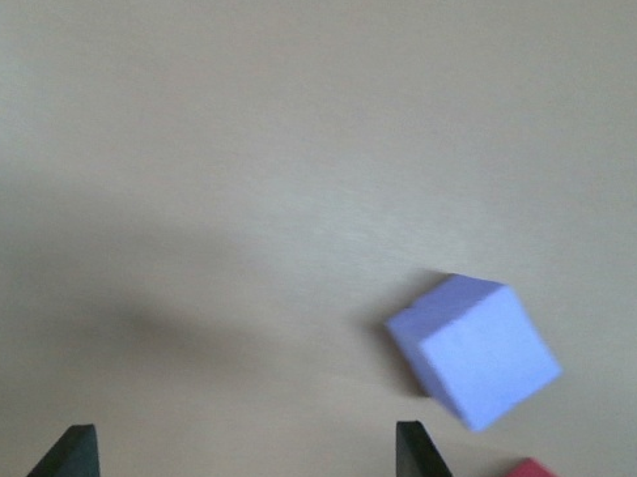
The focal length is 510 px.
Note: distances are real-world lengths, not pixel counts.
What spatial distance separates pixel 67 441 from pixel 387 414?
235 millimetres

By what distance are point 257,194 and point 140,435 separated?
0.538ft

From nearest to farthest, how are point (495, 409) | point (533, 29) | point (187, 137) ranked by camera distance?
point (495, 409), point (187, 137), point (533, 29)

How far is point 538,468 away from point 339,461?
0.427 ft

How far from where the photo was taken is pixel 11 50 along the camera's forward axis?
0.28 m

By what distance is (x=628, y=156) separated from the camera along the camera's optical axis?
0.35 m

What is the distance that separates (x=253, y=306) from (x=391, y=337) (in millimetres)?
91

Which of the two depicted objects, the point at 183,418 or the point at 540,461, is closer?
the point at 183,418

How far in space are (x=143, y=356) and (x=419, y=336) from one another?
0.16 meters

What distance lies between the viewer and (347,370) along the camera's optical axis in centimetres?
32.2

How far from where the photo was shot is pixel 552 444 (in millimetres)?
349

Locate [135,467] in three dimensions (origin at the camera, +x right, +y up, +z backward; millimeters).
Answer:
(-112, -140, -299)

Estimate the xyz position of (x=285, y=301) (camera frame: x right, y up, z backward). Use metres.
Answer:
(-0.021, -0.039, -0.314)

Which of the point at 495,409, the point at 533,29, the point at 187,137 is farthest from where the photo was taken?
the point at 533,29

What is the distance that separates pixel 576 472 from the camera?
0.35 meters

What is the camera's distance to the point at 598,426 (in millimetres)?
354

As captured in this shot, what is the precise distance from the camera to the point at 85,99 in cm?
29.0

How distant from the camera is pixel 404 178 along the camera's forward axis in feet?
1.07

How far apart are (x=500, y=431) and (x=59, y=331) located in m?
0.29

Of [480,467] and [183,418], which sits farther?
[480,467]

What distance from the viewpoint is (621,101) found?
35.1 centimetres

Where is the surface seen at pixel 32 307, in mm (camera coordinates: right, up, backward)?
(-170, -41, -286)

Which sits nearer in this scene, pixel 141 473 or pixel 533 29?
pixel 141 473
